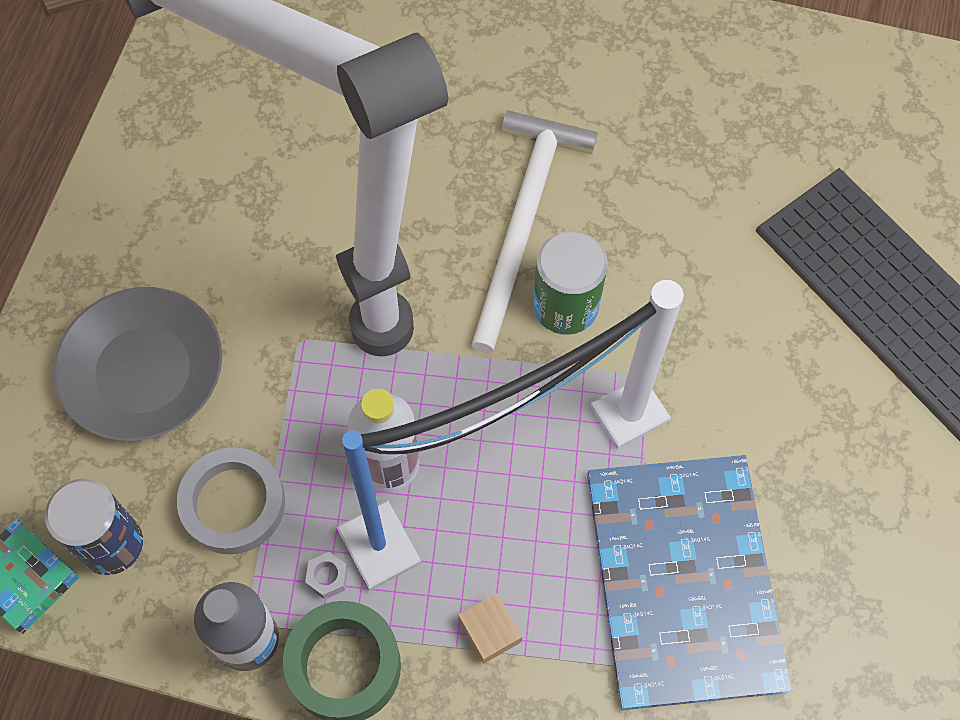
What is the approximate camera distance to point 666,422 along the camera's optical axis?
1.372 meters

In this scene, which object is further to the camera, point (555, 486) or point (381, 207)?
point (555, 486)

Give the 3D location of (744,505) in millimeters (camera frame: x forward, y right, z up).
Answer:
(1327, 273, -150)

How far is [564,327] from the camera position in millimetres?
1400

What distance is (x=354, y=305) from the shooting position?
1395 mm

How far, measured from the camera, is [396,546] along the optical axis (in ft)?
4.290

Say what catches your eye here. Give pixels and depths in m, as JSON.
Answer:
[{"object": "plate", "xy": [137, 363], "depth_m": 1.402}]

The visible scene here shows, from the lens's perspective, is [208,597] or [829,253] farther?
[829,253]

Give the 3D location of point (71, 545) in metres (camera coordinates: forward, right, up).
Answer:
(1.204, -0.383, -0.174)

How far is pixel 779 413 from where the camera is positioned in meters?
1.387

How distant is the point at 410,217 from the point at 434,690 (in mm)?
536

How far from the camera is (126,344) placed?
1.411 m

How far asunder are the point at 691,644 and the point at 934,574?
26.9 cm

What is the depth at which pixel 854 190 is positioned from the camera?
58.20 inches

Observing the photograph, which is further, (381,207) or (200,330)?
(200,330)

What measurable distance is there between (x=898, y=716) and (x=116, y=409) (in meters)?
0.863

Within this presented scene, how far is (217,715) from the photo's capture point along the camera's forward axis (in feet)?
6.905

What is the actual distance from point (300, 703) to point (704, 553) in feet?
1.409
